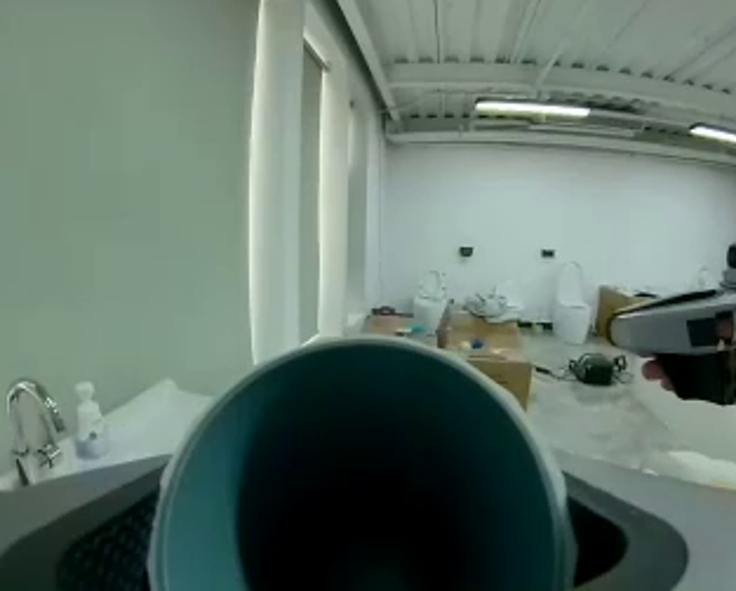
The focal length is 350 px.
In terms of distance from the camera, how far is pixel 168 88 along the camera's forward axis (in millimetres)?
980

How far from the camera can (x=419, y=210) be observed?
4.606 meters

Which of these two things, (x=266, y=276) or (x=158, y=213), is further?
(x=266, y=276)

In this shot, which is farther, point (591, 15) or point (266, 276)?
point (591, 15)

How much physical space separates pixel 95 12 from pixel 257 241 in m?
1.146

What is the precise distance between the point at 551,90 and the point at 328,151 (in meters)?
2.253

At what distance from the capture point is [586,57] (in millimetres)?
2491

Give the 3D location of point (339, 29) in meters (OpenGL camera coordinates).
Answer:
(-0.198, 1.884, -2.144)

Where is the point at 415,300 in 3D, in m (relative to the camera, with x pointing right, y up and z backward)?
(0.591, -0.061, -4.428)

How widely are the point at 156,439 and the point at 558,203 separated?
4864 mm

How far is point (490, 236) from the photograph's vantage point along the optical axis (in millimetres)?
4499

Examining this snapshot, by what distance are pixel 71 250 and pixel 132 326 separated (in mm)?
304

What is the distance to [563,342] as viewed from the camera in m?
3.910

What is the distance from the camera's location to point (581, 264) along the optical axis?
14.148ft

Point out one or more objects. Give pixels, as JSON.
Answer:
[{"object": "teal cup", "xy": [365, 552]}]

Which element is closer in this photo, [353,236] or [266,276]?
[266,276]

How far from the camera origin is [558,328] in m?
4.080

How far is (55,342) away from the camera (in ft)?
2.271
